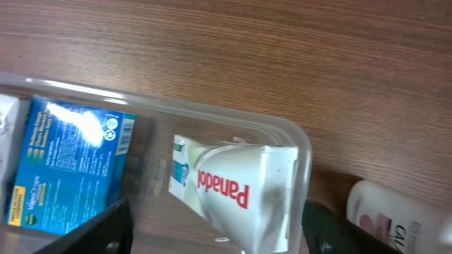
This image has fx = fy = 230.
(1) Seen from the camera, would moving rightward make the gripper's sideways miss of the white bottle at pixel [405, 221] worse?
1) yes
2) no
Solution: 2
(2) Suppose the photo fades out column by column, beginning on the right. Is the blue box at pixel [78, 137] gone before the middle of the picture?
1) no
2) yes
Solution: 1
